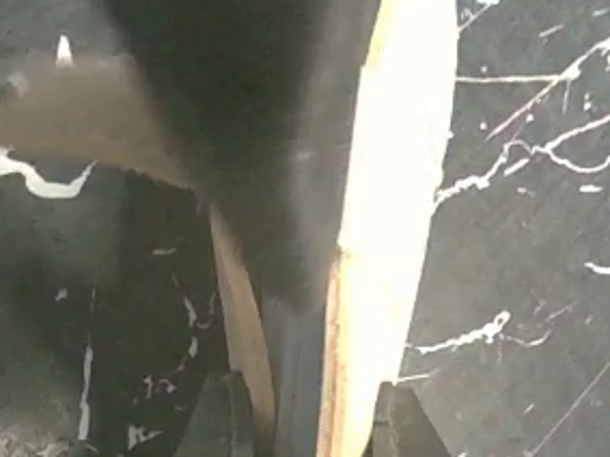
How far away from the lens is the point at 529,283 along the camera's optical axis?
0.734ft

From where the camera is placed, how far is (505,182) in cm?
22.9

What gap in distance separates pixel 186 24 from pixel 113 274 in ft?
0.41

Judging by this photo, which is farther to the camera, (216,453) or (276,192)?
(216,453)

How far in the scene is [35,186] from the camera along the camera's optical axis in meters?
0.17

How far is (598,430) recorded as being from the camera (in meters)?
0.22

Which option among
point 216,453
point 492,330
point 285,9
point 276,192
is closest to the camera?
point 285,9

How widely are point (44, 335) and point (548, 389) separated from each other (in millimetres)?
117

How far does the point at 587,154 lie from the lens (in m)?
0.24

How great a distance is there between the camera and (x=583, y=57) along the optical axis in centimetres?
25.5

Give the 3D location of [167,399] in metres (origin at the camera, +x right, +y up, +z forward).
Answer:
(-0.026, -0.032, 0.175)

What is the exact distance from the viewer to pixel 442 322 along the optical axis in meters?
0.21

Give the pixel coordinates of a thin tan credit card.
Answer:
[393, 121]

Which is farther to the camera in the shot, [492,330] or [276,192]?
[492,330]

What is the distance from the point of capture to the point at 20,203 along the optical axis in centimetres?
17.3

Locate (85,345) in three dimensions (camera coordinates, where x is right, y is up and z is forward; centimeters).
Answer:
(-4.0, -2.2, 17.1)

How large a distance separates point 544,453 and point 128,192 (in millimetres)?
110
